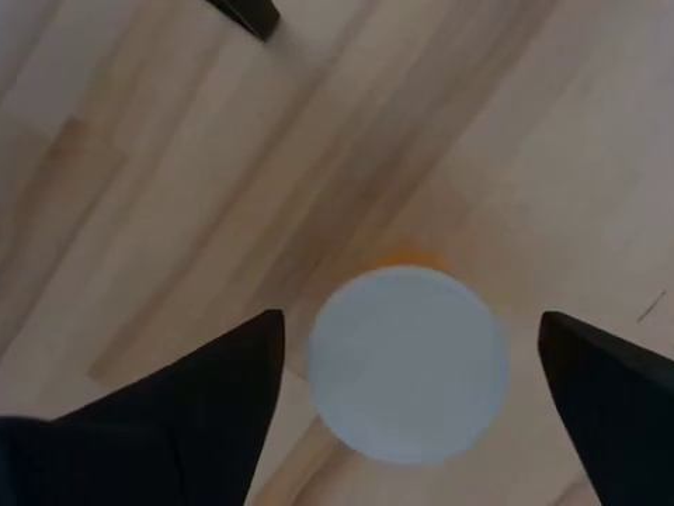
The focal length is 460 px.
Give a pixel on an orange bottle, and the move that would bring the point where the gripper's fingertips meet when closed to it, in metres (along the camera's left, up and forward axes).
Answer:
(409,361), offset (0.005, -0.004, -0.011)

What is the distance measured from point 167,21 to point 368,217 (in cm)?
9.7

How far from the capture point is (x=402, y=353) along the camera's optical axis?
9.7 cm

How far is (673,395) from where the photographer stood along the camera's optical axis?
6.2 cm

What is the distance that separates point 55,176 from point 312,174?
96mm

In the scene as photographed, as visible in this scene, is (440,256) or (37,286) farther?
(37,286)

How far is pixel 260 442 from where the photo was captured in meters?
0.092

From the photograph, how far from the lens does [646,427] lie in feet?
0.222

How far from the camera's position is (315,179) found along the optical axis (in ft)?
0.533

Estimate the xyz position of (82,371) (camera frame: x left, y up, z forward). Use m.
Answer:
(0.098, -0.046, 0.185)

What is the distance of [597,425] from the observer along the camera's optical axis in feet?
0.264

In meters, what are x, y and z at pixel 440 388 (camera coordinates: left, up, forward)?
(-0.023, -0.029, 0.097)

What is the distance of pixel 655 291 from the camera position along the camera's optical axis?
5.88 inches

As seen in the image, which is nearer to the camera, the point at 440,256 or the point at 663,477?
the point at 663,477

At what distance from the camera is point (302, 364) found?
6.76 inches

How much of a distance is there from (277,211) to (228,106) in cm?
4.0

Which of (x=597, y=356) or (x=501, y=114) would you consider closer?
(x=597, y=356)
